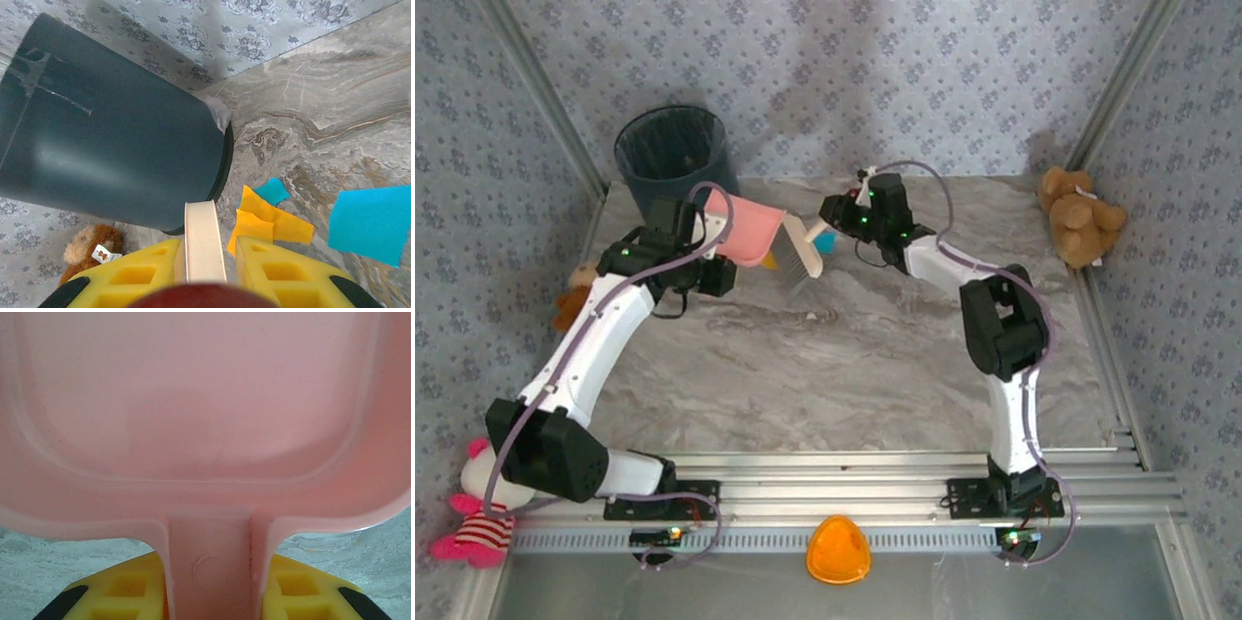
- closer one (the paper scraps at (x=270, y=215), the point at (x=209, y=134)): the paper scraps at (x=270, y=215)
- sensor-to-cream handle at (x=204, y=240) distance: 14.4 cm
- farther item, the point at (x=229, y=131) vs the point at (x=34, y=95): the point at (x=229, y=131)
